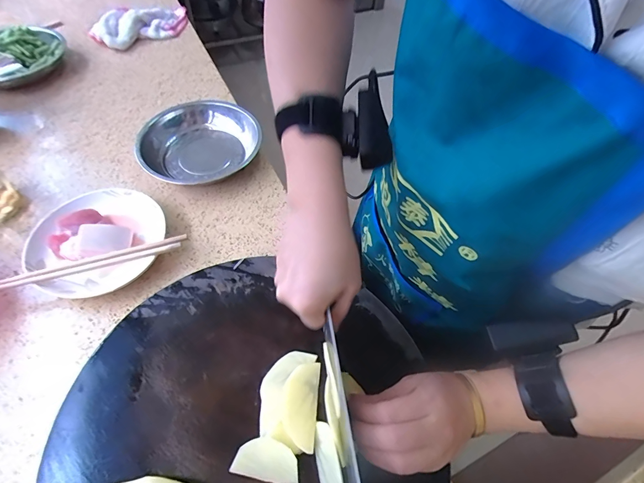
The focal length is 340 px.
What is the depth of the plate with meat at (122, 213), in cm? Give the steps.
Opposite edges: (27, 238), (164, 238)
Physical size: about 18.7 cm
Size in the image = 164 - 27 = 137 px
Depth = focal length * physical size / size in the image = 340 * 18.7 / 137 = 46.4 cm
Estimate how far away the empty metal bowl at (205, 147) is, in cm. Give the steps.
Opposite edges: (134, 154), (261, 129)
Physical size: about 21.9 cm
Size in the image = sqrt((261 - 134)^2 + (154 - 129)^2) = 129 px
Depth = focal length * physical size / size in the image = 340 * 21.9 / 129 = 57.7 cm
